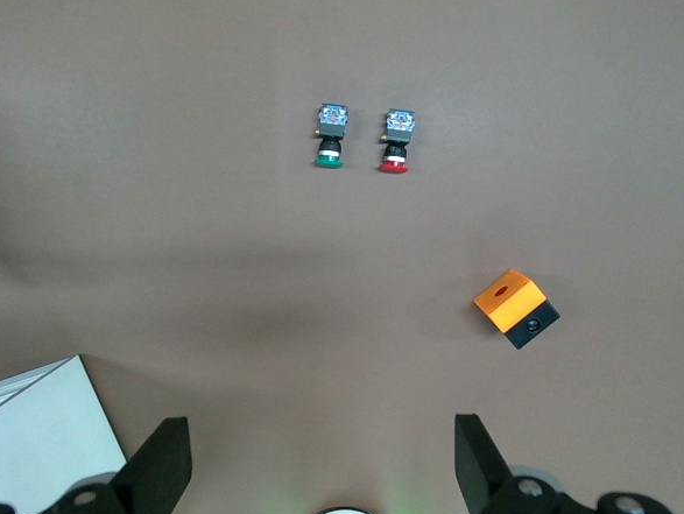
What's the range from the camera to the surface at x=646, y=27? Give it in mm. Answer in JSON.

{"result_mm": 575}

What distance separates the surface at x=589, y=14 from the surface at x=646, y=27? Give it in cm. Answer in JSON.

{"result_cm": 7.7}

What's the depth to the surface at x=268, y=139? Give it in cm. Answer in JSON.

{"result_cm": 61.6}

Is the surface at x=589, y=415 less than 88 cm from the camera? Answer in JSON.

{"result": true}

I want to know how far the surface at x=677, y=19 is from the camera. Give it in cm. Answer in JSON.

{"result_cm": 57.2}

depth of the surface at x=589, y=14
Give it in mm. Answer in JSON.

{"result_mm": 574}

